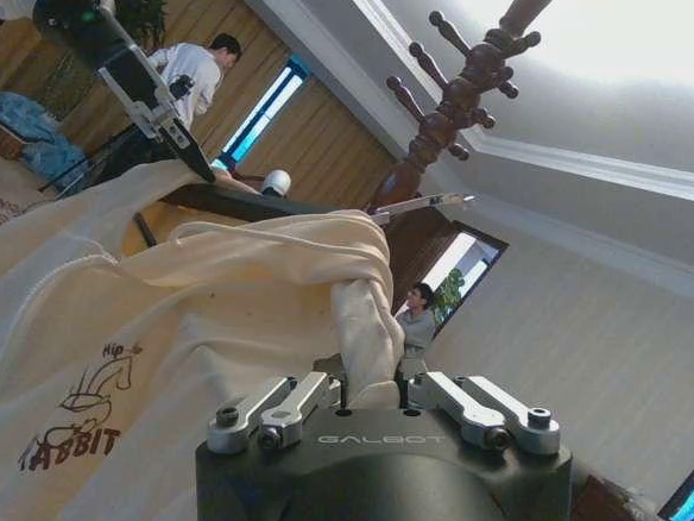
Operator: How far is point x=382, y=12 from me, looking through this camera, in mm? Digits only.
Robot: 3418
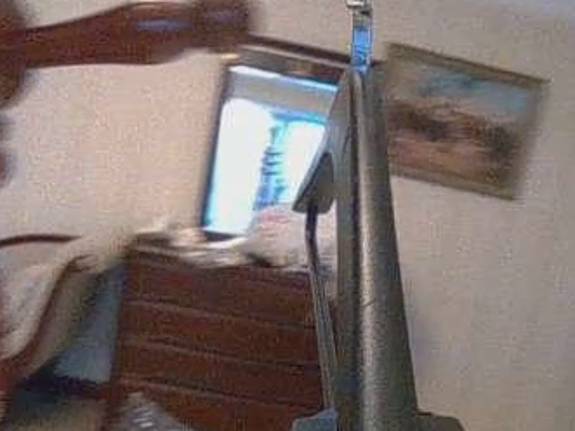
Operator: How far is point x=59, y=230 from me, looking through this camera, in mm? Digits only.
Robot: 3407
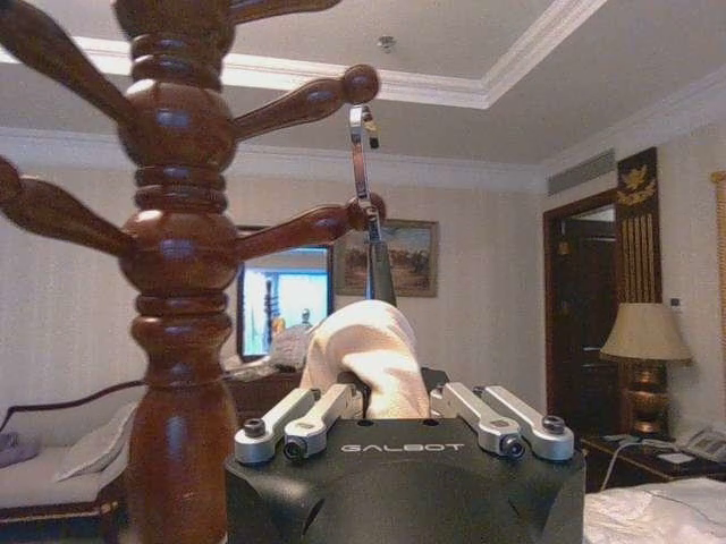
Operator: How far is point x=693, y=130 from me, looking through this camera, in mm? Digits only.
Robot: 2455
